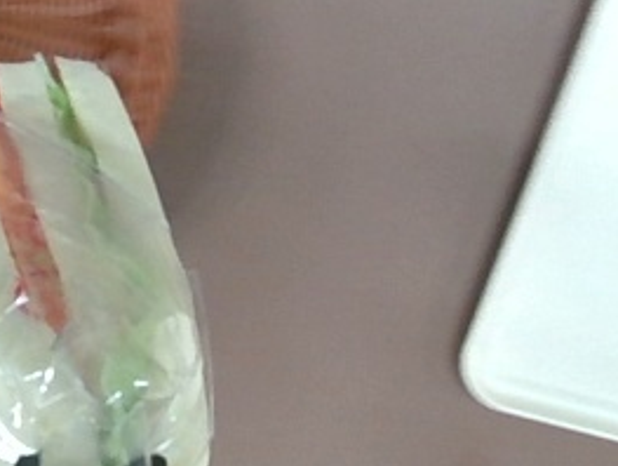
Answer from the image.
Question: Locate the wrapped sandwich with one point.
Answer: x=59, y=302

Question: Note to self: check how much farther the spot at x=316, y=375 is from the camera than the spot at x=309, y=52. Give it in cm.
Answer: The depth gap between the spot at x=309, y=52 and the farther spot at x=316, y=375 is 7.3cm.

